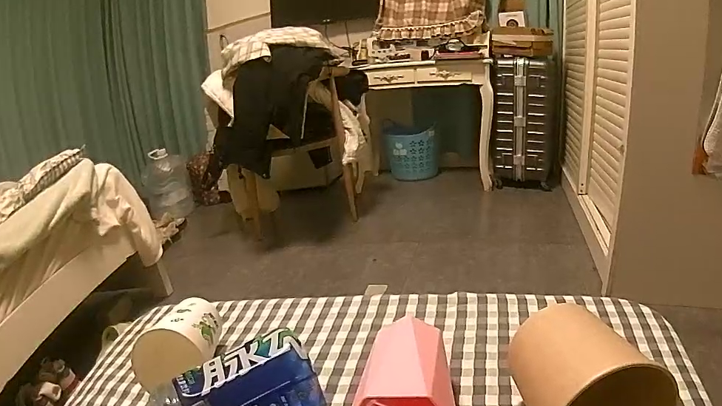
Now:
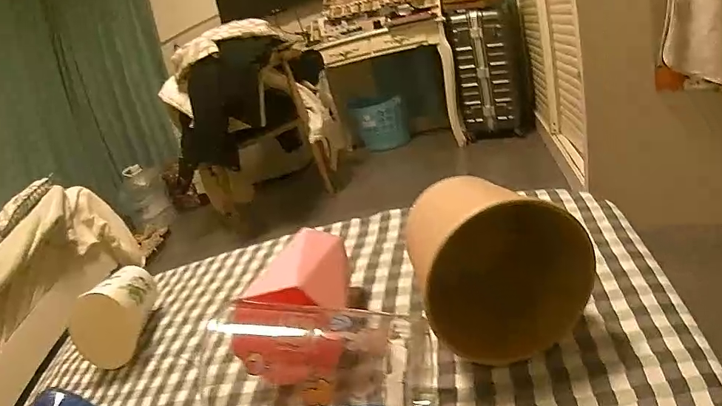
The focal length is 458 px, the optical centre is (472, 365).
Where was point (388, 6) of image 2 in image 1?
[438, 37]
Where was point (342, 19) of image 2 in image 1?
[391, 42]
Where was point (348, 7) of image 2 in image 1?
[399, 32]
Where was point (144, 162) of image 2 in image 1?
[171, 147]
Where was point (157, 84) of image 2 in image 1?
[197, 71]
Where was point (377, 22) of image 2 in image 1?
[425, 52]
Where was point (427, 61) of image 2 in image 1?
[466, 98]
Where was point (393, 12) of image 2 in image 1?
[443, 46]
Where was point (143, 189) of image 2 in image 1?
[167, 175]
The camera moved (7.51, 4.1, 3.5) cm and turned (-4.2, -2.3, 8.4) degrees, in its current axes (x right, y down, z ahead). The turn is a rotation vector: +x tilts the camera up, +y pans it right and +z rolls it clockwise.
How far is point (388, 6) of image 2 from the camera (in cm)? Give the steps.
In image 1: (438, 37)
Lens distortion: too large to triangulate
Depth by eye: about 180.6 cm
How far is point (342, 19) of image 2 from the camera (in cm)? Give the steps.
In image 1: (391, 42)
Lens distortion: too large to triangulate
Depth by eye: about 184.3 cm
